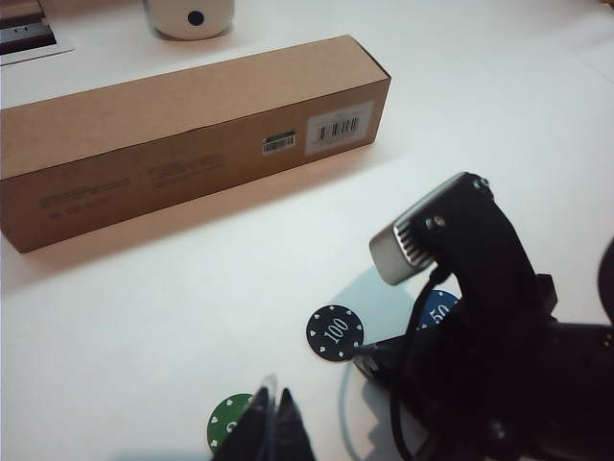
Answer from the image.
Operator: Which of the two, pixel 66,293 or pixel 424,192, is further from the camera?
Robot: pixel 424,192
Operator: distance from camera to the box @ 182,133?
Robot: ~11.4in
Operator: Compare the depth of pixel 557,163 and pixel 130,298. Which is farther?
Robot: pixel 557,163
